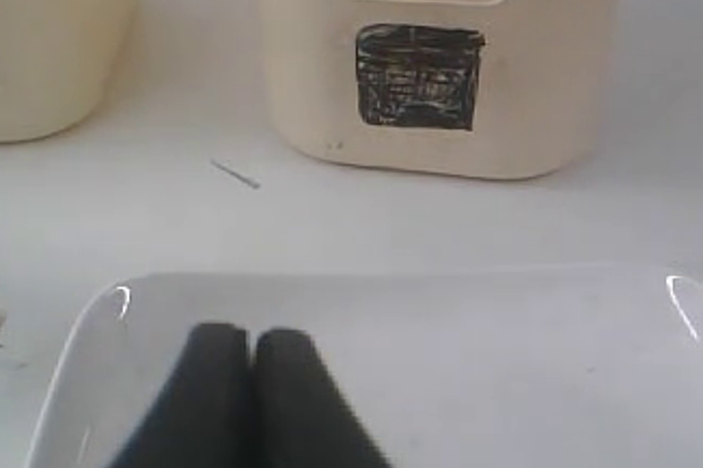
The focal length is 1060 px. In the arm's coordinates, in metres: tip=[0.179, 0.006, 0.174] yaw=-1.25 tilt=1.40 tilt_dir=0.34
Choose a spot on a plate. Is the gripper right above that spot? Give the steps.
Plate: pixel (533, 441)
Where the gripper would land: below the image
Error right in the image ≈ 0.081 m
Error up in the image ≈ 0.172 m
Image right, in the arm's axes = (cos(yaw), sin(yaw)) = (cos(-1.25), sin(-1.25)) = (0.315, -0.949)
Image up, in the arm's axes = (-sin(yaw), cos(yaw)) = (0.949, 0.315)
Move = error right * image right + error up * image up = 0.081 * (0.315, -0.949) + 0.172 * (0.949, 0.315) = (0.189, -0.023) m
Target = tip + move = (0.179, 0.006) + (0.189, -0.023) = (0.368, -0.017) m
Length of the move = sqrt(0.189^2 + (-0.023)^2) = 0.190 m
Lined up (within 0.02 m)? 0.190 >= 0.02, so no
